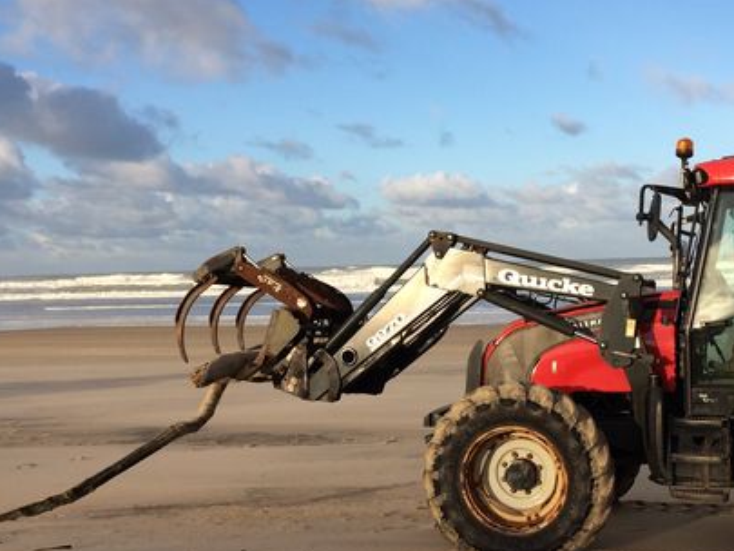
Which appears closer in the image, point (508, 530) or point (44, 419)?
point (508, 530)

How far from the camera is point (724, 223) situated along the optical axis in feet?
16.3

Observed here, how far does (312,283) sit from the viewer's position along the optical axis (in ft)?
19.6

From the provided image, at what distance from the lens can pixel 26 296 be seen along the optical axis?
57.7 m

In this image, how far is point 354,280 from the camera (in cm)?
6311

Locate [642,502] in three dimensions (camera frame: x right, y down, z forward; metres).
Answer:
(1.93, 1.60, 6.40)

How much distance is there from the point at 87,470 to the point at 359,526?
10.9 feet

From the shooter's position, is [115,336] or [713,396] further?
[115,336]

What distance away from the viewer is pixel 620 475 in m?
6.00

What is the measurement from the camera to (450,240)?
555cm

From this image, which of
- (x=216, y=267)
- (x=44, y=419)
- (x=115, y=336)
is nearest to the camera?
(x=216, y=267)

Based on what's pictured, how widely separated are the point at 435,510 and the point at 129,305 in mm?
41001

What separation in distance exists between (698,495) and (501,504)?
1.05 meters

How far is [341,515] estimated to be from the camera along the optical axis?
6331 millimetres

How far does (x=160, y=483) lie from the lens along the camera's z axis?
7.68 meters

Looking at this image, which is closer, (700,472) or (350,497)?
(700,472)

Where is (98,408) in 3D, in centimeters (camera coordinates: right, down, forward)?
(-344, 172, 1218)

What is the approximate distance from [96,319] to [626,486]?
96.9 ft

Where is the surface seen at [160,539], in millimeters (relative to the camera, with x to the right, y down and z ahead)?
(-1252, 1602, 5703)

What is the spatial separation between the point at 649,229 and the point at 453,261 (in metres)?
1.17

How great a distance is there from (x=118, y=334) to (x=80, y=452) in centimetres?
1682

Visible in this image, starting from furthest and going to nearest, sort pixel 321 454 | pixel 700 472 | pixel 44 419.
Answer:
pixel 44 419
pixel 321 454
pixel 700 472

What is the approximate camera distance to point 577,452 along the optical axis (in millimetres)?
4818
